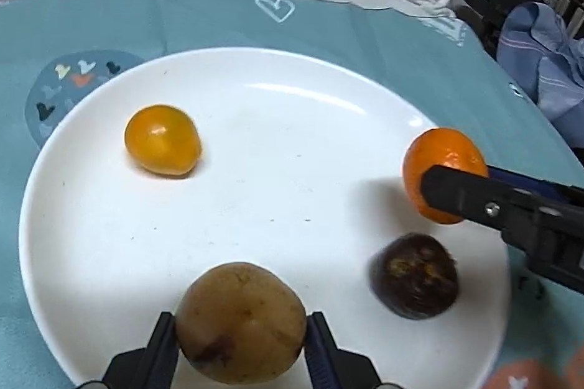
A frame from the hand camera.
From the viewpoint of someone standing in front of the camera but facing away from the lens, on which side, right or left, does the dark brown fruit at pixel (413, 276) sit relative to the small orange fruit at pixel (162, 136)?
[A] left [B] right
B
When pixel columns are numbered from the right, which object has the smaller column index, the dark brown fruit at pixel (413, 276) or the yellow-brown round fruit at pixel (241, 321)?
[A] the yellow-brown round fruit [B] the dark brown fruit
B
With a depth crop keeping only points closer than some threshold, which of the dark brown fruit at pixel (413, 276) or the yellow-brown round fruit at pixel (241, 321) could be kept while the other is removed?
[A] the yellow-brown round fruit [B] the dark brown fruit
A
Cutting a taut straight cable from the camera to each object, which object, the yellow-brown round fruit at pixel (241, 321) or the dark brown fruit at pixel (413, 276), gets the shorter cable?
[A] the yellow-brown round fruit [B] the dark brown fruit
A
